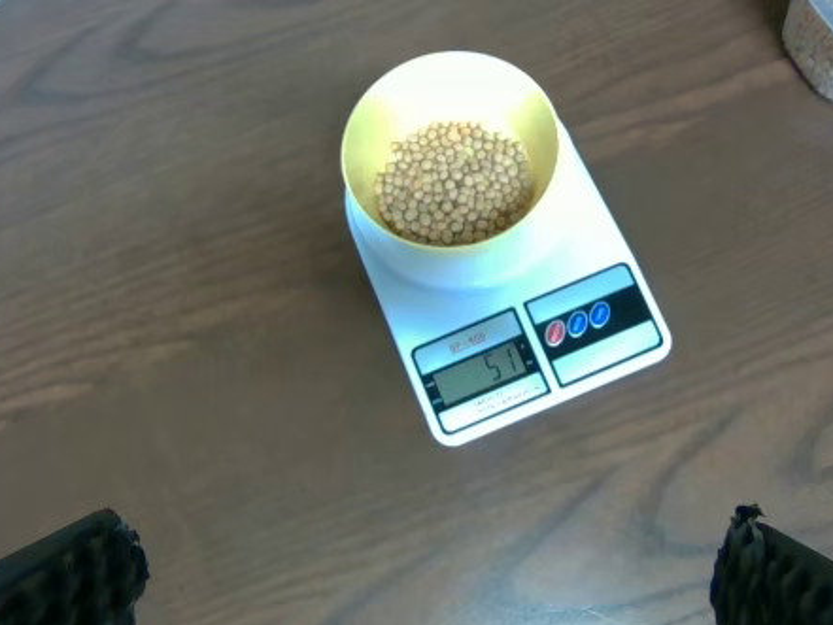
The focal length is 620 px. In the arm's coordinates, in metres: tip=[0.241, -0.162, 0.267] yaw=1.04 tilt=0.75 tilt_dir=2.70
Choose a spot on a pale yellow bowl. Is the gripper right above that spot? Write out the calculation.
Pale yellow bowl: at (452, 85)
Where the gripper would land: (468, 533)
Offset right in the image ≈ -0.006 m
Offset up in the image ≈ 0.249 m
Image right, in the arm's axes = (cos(yaw), sin(yaw)) = (cos(1.04), sin(1.04)) = (0.506, 0.862)
Image up, in the arm's axes = (-sin(yaw), cos(yaw)) = (-0.862, 0.506)
Move = offset right × image right + offset up × image up = -0.006 × (0.506, 0.862) + 0.249 × (-0.862, 0.506) = (-0.218, 0.121) m
New position = tip + move = (0.241, -0.162) + (-0.218, 0.121) = (0.023, -0.041) m
Length of the move = √((-0.218)² + 0.121²) = 0.249 m
Lined up (within 0.02 m)? 0.249 ≥ 0.02, so no
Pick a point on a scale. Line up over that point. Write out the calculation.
Scale: at (518, 338)
Where the gripper would land: (468, 533)
Offset right in the image ≈ 0.031 m
Offset up in the image ≈ 0.111 m
Image right, in the arm's axes = (cos(yaw), sin(yaw)) = (cos(1.04), sin(1.04)) = (0.506, 0.862)
Image up, in the arm's axes = (-sin(yaw), cos(yaw)) = (-0.862, 0.506)
Move = offset right × image right + offset up × image up = 0.031 × (0.506, 0.862) + 0.111 × (-0.862, 0.506) = (-0.080, 0.083) m
New position = tip + move = (0.241, -0.162) + (-0.080, 0.083) = (0.161, -0.079) m
Length of the move = √((-0.080)² + 0.083²) = 0.115 m
Already lined up (within 0.02 m)? 0.115 ≥ 0.02, so no
